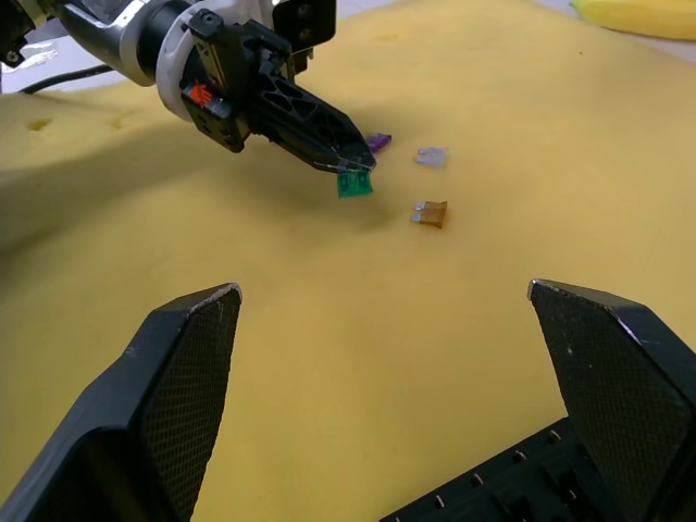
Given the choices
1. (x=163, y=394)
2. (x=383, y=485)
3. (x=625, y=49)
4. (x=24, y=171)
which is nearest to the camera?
(x=163, y=394)

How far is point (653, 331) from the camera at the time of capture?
69mm

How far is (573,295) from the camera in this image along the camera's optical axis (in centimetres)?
8.6

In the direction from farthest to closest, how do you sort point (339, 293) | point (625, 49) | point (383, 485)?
point (625, 49)
point (339, 293)
point (383, 485)

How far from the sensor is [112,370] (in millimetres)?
63

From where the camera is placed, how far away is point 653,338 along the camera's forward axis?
0.220 feet

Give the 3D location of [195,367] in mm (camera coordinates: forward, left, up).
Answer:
(74, 26, -18)

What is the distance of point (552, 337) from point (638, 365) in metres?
0.03

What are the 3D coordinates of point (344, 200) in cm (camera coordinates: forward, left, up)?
(25.1, 0.2, 3.5)

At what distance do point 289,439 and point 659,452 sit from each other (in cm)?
12.5

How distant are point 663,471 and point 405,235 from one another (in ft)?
0.58

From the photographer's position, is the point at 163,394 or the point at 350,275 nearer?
the point at 163,394

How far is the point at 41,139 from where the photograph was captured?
1.055 feet

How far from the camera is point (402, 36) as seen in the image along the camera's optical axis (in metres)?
0.41

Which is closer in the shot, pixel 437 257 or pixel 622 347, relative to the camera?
pixel 622 347

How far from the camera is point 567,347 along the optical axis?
88mm

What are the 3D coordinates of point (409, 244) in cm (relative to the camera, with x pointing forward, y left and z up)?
(22.6, -3.3, 0.9)

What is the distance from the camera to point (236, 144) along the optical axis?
239 millimetres

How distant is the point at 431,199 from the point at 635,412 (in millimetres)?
193

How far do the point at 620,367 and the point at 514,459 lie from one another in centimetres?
8.3

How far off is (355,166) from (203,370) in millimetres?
166

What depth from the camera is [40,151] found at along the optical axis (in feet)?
1.02

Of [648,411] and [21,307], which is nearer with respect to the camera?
[648,411]
